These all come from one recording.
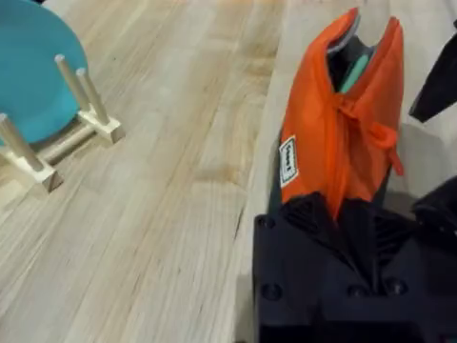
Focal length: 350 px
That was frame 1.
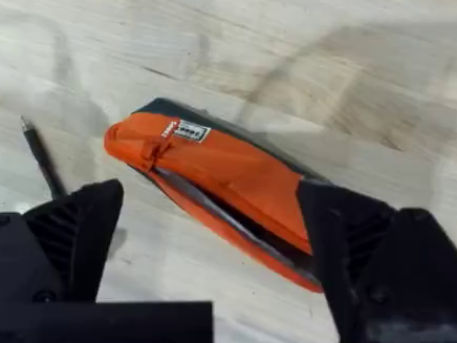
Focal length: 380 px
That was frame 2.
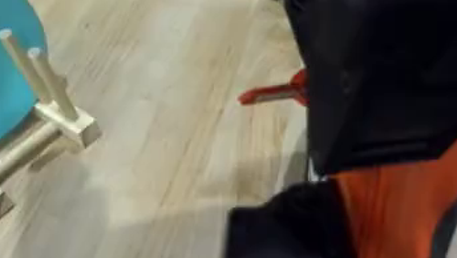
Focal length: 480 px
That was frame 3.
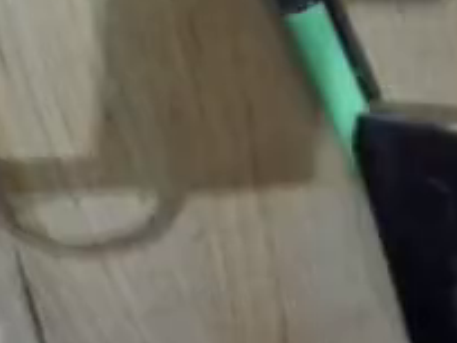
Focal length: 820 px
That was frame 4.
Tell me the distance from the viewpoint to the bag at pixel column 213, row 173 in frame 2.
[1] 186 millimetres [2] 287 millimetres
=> [2]
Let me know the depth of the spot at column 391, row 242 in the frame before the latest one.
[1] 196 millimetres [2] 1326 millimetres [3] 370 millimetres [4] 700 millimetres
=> [1]
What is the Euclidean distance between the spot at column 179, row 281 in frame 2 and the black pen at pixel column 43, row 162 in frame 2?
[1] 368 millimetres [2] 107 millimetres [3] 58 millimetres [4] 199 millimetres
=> [4]
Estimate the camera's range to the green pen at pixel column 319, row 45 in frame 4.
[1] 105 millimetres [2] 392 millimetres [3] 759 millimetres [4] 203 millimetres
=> [4]
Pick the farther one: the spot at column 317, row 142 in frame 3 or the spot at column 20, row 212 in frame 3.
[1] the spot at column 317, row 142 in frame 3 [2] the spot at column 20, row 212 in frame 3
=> [2]
